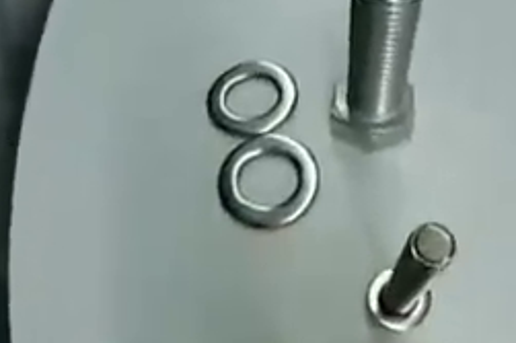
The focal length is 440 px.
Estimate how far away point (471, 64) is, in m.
0.17
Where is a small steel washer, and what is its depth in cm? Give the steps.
Pixel: (266, 122)
Endpoints: (208, 97), (297, 97)
Apparent size = 297 − 208 = 89 px
Physical size ≈ 3.6 cm
Depth = focal length × physical size / apparent size = 440 × 3.6 / 89 = 17.8 cm
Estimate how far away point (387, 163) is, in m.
0.16
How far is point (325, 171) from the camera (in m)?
0.16
